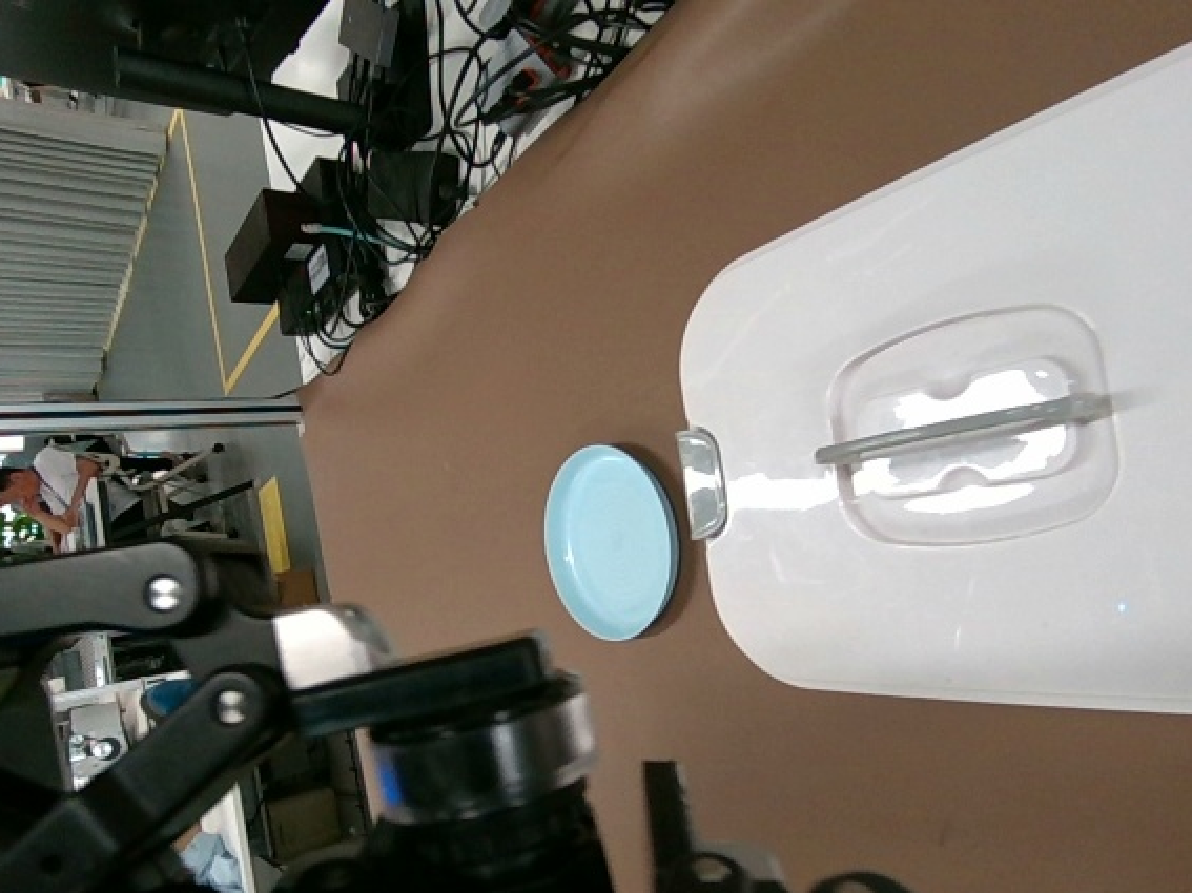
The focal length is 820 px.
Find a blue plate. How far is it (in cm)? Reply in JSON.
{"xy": [612, 547], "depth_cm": 75.8}
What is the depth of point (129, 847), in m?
0.12
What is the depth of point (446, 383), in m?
1.00
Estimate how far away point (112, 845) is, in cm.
11.9
